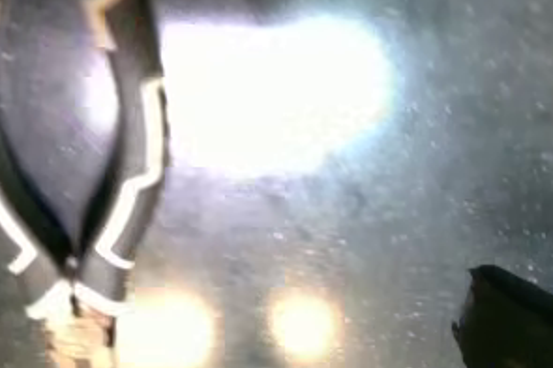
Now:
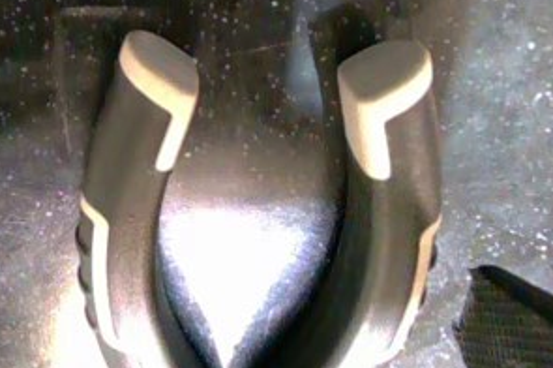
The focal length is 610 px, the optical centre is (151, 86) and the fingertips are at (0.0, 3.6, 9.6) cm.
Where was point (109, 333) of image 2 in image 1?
out of view
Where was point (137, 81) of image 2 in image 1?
out of view
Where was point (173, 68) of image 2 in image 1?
out of view
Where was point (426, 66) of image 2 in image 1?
out of view
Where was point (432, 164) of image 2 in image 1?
[144, 38]
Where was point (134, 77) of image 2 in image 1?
out of view
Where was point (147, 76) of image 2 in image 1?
out of view
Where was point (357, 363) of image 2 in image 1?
[128, 190]
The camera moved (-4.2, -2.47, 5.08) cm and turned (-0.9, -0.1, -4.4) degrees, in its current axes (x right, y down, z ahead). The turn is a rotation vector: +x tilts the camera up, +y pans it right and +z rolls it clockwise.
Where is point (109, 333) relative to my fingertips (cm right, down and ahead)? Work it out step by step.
In image 1: out of view, so can't triangulate
Depth ≈ 10.2 cm
Right of the camera = (x - centre x) · depth / focal length = (109 - 151) · 10.2 / 610 = -0.7 cm
Down from the camera = (y - centre y) · depth / focal length = (333 - 86) · 10.2 / 610 = 4.1 cm
From the fingertips = (right, down, depth) - fingertips = (-0.7, 4.1, 10.2) - (0.0, 3.6, 9.6) = (-0.7, 0.5, 0.6) cm
If I closed now, would that point be between the fingertips? yes
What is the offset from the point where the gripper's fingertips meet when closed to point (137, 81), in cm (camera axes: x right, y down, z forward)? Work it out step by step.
In image 1: out of view, so can't triangulate
Depth ≈ 8.6 cm
Right of the camera = (x - centre x) · depth / focal length = (137 - 151) · 8.6 / 610 = -0.2 cm
Down from the camera = (y - centre y) · depth / focal length = (81 - 86) · 8.6 / 610 = -0.1 cm
From the fingertips = (right, down, depth) - fingertips = (-0.2, -0.1, 8.6) - (0.0, 3.6, 9.6) = (-0.2, -3.7, -1.0) cm
If I closed now, would that point be between the fingertips? no
